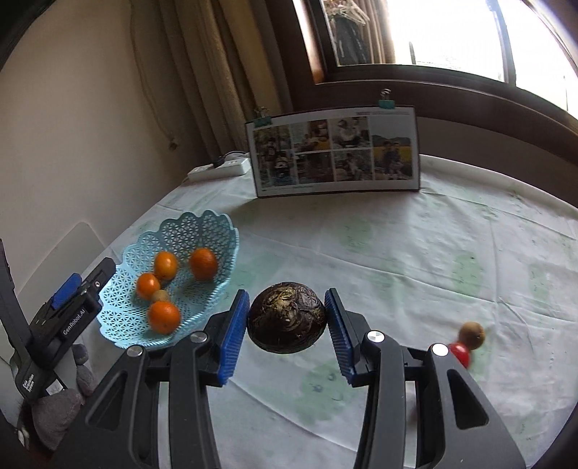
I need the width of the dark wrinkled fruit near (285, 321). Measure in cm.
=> Probably around 4 cm.
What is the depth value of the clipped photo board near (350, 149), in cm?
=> I'd estimate 33 cm.
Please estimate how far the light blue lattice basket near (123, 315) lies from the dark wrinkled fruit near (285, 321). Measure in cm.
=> 25 cm or so.
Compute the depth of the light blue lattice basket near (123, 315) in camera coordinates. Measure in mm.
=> Around 220 mm.
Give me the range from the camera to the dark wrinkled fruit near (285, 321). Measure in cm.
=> About 10 cm from the camera.
